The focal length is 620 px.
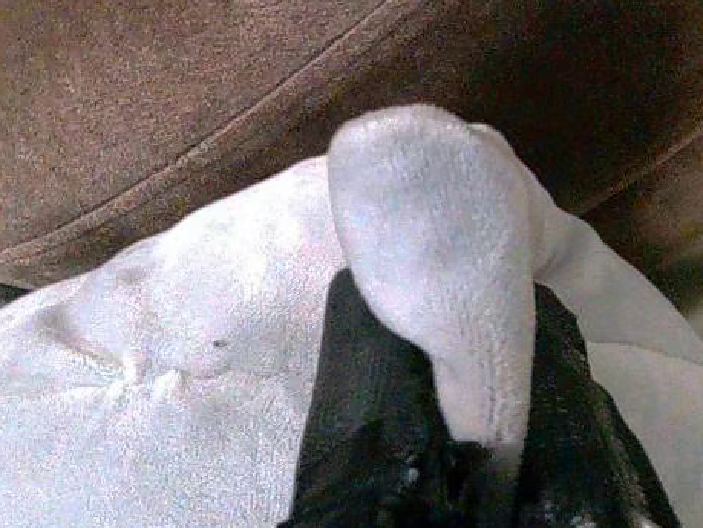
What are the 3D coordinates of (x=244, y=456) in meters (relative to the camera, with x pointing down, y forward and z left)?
(0.031, 0.102, 0.017)

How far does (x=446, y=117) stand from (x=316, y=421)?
0.107 feet

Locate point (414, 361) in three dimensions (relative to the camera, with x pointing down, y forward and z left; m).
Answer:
(0.010, 0.062, -0.006)

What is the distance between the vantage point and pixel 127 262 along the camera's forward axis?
0.538 ft

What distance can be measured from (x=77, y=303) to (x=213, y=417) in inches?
2.73

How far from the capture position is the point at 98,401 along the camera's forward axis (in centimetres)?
12.0

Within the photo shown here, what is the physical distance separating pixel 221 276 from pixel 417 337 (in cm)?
6.9

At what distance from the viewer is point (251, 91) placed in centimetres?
17.4

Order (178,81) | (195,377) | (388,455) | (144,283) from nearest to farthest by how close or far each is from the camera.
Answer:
(388,455), (195,377), (144,283), (178,81)

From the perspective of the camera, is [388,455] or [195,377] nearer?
[388,455]

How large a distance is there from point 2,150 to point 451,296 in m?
0.207

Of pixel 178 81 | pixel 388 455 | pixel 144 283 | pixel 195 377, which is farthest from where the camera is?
pixel 178 81

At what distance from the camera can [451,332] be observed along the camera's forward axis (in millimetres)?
60

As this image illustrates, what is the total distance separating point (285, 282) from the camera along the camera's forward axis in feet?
0.370

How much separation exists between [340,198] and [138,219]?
0.546 ft

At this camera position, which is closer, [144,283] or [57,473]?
[57,473]

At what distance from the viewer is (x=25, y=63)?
0.194m

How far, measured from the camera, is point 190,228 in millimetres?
159

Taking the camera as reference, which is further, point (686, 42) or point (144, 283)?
point (686, 42)

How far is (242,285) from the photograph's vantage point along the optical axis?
0.386 feet

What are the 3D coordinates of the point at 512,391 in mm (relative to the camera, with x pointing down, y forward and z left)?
(12, 60, -16)

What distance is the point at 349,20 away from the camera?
16.1 centimetres
